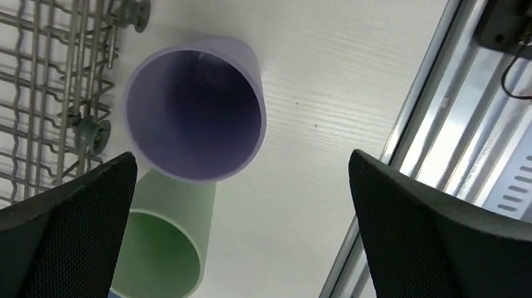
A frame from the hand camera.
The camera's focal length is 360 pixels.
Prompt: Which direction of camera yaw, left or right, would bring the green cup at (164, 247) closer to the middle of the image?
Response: left

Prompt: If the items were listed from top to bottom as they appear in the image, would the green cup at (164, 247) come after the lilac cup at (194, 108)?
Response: yes

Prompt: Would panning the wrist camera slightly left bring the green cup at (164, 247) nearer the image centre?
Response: yes

